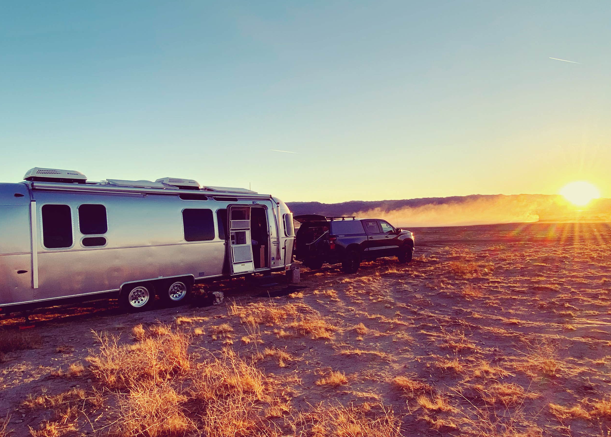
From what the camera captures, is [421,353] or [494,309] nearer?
[421,353]

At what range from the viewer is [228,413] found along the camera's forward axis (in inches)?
154

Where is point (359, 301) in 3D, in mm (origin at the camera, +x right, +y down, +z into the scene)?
(1550, 2371, 10287)

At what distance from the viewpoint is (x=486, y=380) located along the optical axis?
493 centimetres

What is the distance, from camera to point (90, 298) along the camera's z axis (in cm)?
841

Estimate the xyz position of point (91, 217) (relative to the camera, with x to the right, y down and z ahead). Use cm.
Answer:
(-494, -2, 841)

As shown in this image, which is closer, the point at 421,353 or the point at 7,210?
the point at 421,353

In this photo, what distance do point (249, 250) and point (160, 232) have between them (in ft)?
10.0

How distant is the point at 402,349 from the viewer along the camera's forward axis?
20.9ft

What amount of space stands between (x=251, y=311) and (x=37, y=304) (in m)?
4.56

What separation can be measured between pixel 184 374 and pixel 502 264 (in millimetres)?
15007

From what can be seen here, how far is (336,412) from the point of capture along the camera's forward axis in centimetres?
416

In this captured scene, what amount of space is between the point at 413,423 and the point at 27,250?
25.7 feet

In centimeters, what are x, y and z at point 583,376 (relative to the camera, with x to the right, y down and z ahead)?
(385, 218, 494)

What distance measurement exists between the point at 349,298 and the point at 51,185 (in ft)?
26.4

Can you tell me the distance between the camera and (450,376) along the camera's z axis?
16.8 feet

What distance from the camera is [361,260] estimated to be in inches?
600

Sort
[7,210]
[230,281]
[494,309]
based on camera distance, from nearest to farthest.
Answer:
[7,210] < [494,309] < [230,281]

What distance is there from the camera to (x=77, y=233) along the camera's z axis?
8.15 metres

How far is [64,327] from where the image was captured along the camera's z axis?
8.35 m

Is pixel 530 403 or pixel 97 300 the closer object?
pixel 530 403

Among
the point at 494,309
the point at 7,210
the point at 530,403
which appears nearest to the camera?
the point at 530,403

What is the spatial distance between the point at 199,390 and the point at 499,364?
4.41 metres
